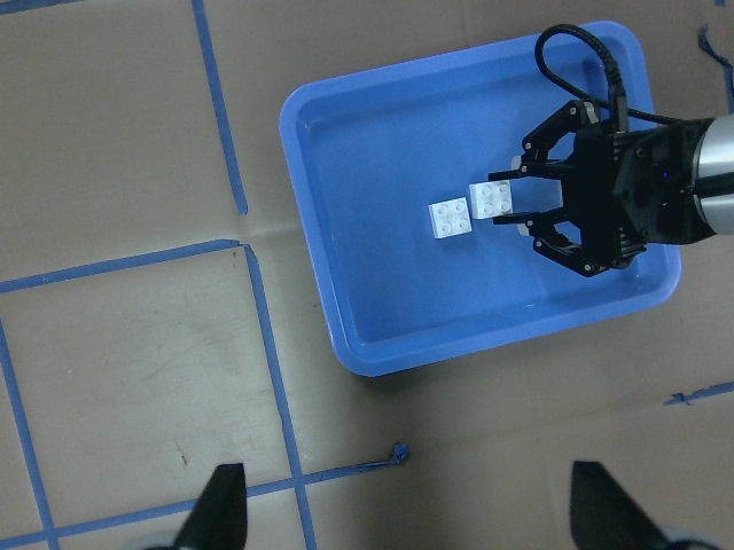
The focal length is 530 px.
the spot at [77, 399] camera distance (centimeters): 49.9
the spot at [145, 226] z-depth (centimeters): 49.2
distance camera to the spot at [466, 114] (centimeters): 50.2
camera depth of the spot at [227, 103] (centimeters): 49.0
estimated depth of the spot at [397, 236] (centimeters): 50.7
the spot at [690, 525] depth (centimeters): 54.8
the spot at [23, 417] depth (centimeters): 49.7
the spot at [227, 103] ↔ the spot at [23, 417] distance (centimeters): 35.2
